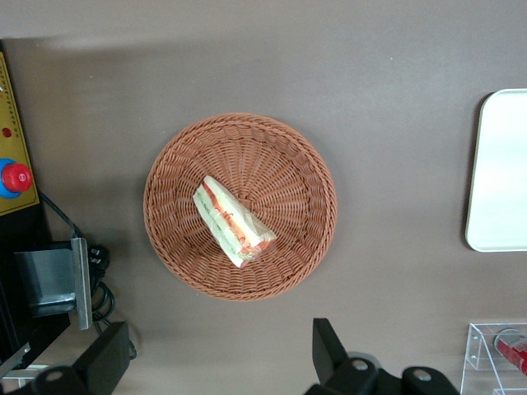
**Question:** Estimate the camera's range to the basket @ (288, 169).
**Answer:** 51.8 centimeters

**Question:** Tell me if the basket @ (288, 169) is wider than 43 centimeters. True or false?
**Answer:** false

